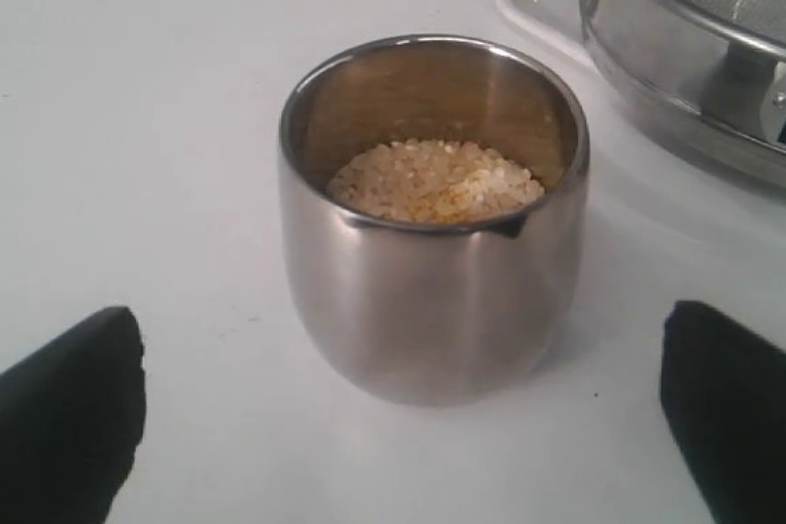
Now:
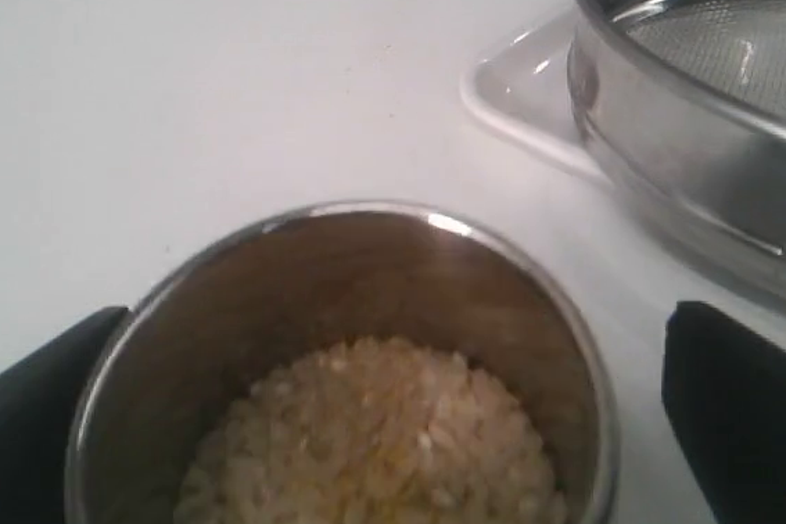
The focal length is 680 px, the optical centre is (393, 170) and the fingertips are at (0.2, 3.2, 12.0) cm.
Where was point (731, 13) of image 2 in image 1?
out of view
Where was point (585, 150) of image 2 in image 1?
[584, 47]
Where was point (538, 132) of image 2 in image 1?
[551, 31]
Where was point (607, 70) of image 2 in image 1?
out of view
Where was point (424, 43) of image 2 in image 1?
out of view
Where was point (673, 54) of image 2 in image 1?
out of view
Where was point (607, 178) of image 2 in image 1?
[597, 69]
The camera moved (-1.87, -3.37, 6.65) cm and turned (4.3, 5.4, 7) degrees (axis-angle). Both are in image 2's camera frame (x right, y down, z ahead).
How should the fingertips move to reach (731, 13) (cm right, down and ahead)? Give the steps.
Match in image 1: out of view, so can't triangulate
Depth by eye ≈ 29.0 cm
Right of the camera ≈ 14.2 cm
Down from the camera ≈ -6.6 cm
Offset = (right, down, depth) - fingertips = (14.2, -6.6, 29.0) - (0.2, 3.2, 12.0) = (14.0, -9.8, 17.0) cm
Between the fingers? no
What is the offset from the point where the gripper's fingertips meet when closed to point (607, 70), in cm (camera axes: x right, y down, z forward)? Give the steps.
Match in image 1: out of view, so can't triangulate
Depth by eye ≈ 19.3 cm
Right of the camera = (x - centre x) * depth / focal length = (607 - 393) * 19.3 / 680 = 6.1 cm
Down from the camera = (y - centre y) * depth / focal length = (70 - 170) * 19.3 / 680 = -2.8 cm
Offset = (right, down, depth) - fingertips = (6.1, -2.8, 19.3) - (0.2, 3.2, 12.0) = (5.9, -6.0, 7.3) cm
Between the fingers? no
